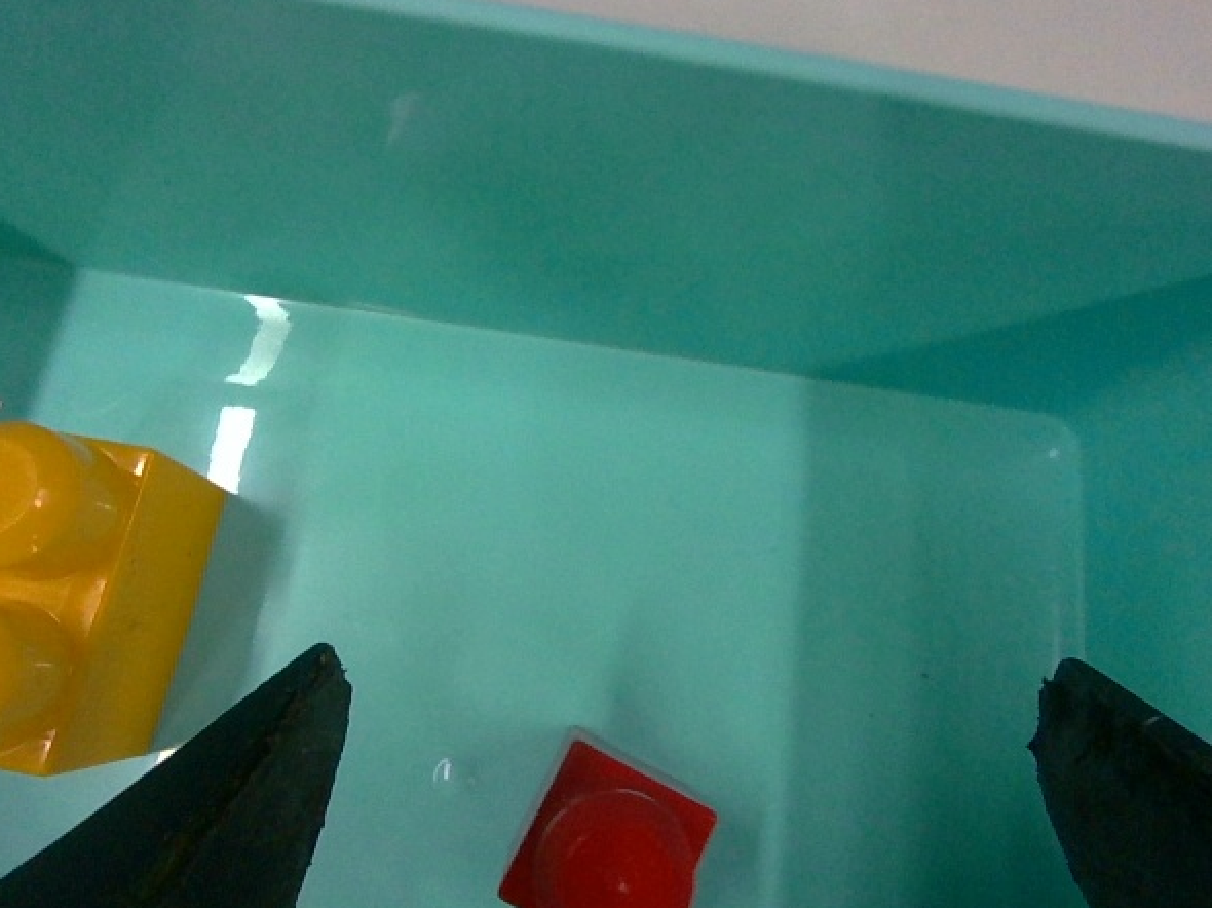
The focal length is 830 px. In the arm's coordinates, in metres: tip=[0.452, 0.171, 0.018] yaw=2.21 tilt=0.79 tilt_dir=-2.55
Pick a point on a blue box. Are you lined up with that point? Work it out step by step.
Blue box: at (561, 179)
Where the gripper would land if lowered straight down: (632, 668)
Gap right in the image ≈ -0.019 m
Gap up in the image ≈ 0.080 m
Image right, in the arm's axes = (cos(yaw), sin(yaw)) = (cos(2.21), sin(2.21)) = (-0.597, 0.803)
Image up, in the arm's axes = (-sin(yaw), cos(yaw)) = (-0.803, -0.597)
Move = gap right · image right + gap up · image up = -0.019 · (-0.597, 0.803) + 0.080 · (-0.803, -0.597) = (-0.053, -0.063) m
Goal = tip + move = (0.452, 0.171) + (-0.053, -0.063) = (0.399, 0.108) m
Length of the move = √((-0.053)² + (-0.063)²) = 0.082 m
Lined up (within 0.02 m)? 0.082 ≥ 0.02, so no
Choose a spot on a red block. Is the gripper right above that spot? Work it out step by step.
Red block: at (607, 861)
Where the gripper would land if lowered straight down: (632, 668)
Gap right in the image ≈ -0.008 m
Gap up in the image ≈ -0.031 m
Image right, in the arm's axes = (cos(yaw), sin(yaw)) = (cos(2.21), sin(2.21)) = (-0.597, 0.803)
Image up, in the arm's axes = (-sin(yaw), cos(yaw)) = (-0.803, -0.597)
Move = gap right · image right + gap up · image up = -0.008 · (-0.597, 0.803) + (-0.031) · (-0.803, -0.597) = (0.030, 0.012) m
Goal = tip + move = (0.452, 0.171) + (0.030, 0.012) = (0.482, 0.183) m
Length of the move = √(0.030² + 0.012²) = 0.032 m
Lined up (within 0.02 m)? 0.032 ≥ 0.02, so no
